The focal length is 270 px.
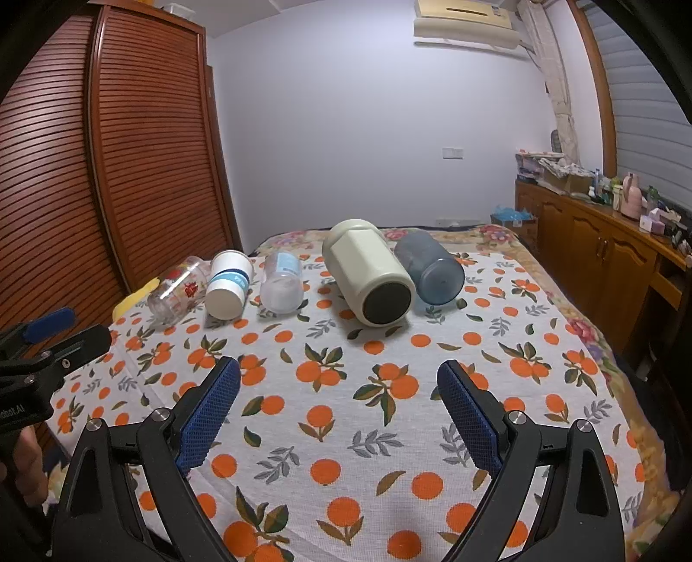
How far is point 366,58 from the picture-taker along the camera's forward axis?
1.526m

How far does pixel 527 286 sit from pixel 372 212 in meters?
1.984

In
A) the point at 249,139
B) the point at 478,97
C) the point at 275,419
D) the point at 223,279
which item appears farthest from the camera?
the point at 249,139

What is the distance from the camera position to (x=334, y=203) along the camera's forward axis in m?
2.208

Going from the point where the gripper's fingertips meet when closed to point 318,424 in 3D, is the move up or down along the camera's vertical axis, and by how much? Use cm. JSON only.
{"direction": "down", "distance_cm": 7.2}

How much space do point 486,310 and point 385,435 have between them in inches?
8.09

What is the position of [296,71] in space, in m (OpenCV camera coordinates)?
(-0.349, -1.779, 1.642)

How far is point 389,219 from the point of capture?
2.209 meters

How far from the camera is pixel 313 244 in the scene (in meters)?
1.330

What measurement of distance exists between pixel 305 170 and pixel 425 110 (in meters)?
1.124

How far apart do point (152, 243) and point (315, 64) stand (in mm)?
1892

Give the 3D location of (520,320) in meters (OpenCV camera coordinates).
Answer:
(0.216, 0.040, 0.261)

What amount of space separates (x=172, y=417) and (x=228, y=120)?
2.594 metres

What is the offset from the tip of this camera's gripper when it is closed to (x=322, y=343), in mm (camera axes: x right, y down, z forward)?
(-18, 23, 148)

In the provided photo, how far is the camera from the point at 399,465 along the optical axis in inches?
5.87

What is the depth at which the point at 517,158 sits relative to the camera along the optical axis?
1.701 m

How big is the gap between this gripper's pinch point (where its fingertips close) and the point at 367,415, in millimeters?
93

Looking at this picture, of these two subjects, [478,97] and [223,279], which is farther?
[478,97]

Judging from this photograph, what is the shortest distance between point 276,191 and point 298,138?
20.23 inches

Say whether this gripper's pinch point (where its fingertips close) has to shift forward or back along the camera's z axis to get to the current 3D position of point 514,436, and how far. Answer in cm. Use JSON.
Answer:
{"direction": "back", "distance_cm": 7.2}

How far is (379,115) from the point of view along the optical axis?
177.6 cm

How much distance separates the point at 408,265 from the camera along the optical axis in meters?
0.322

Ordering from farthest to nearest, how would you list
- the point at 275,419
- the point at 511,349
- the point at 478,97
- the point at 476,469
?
the point at 478,97
the point at 511,349
the point at 275,419
the point at 476,469

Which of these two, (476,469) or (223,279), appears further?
(223,279)

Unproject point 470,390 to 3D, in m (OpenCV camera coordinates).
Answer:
(0.048, 0.038, 0.083)

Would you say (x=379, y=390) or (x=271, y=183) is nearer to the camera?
(x=379, y=390)

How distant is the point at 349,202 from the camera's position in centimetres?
218.5
